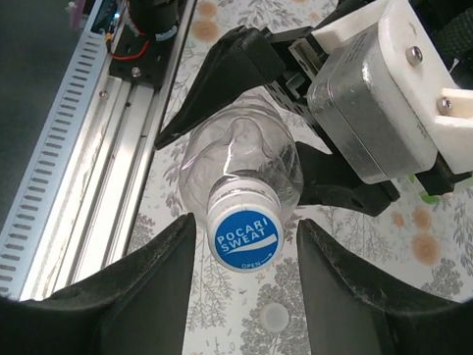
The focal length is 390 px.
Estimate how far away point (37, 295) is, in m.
0.399
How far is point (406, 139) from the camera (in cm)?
11.6
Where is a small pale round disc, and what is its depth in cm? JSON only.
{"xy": [275, 315], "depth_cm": 44.7}
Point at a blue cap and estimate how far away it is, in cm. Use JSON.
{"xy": [245, 236], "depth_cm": 14.4}
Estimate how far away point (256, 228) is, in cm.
14.4
